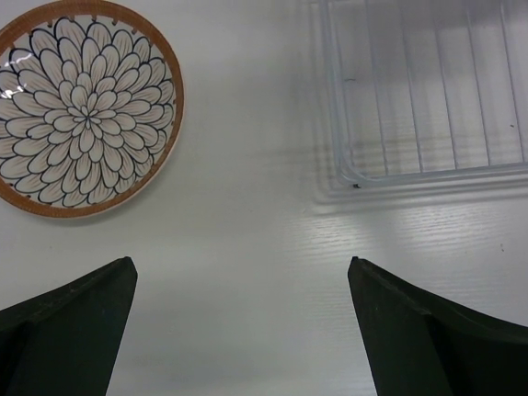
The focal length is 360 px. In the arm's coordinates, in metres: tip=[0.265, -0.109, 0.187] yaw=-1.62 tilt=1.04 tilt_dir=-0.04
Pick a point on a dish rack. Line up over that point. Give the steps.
Dish rack: pixel (438, 82)
Spot straight below the gripper: (252, 274)
Offset right in the image: about 0.180 m
Offset up in the image: about 0.180 m
Image right, in the arm's axes = (cos(yaw), sin(yaw)) = (cos(-1.62), sin(-1.62)) = (-0.049, -0.999)
Image up, in the arm's axes = (-sin(yaw), cos(yaw)) = (0.999, -0.049)
Move = offset right * image right + offset up * image up = 0.180 * (-0.049, -0.999) + 0.180 * (0.999, -0.049) = (0.171, -0.189) m
Goal = tip + move = (0.265, -0.109) + (0.171, -0.189) = (0.436, -0.298) m
Distance to move = sqrt(0.171^2 + (-0.189)^2) = 0.255 m
Lined up before the move (within 0.02 m)? 0.255 >= 0.02, so no
